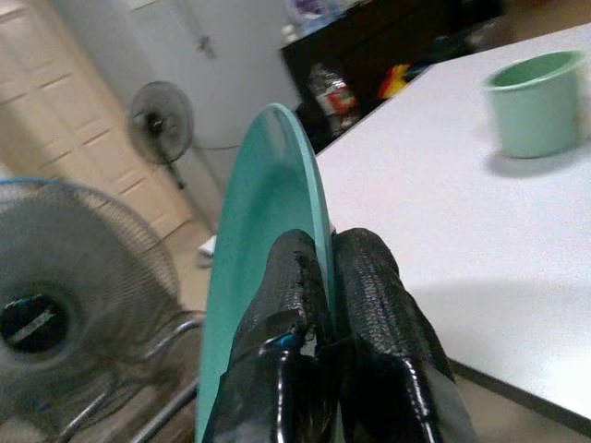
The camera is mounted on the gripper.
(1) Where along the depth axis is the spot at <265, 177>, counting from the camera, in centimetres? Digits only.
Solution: 20.3
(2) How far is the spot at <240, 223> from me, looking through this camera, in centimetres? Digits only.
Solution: 23.3
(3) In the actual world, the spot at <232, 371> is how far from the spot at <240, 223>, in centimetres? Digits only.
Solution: 17.2
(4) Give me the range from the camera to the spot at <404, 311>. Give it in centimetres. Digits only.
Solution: 6.4
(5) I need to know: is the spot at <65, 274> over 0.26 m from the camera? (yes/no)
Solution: Yes
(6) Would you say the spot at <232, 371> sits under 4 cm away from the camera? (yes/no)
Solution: No
